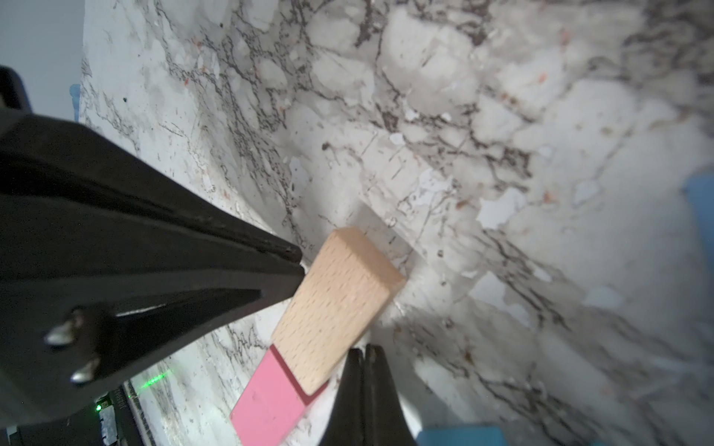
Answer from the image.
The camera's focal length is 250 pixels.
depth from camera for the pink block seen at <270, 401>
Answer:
~113 millimeters
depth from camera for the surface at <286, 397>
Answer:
~107 millimeters
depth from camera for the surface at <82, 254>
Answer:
~53 millimeters
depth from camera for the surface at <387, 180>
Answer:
~92 millimeters
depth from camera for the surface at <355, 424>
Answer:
~63 millimeters
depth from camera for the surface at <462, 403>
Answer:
~83 millimeters
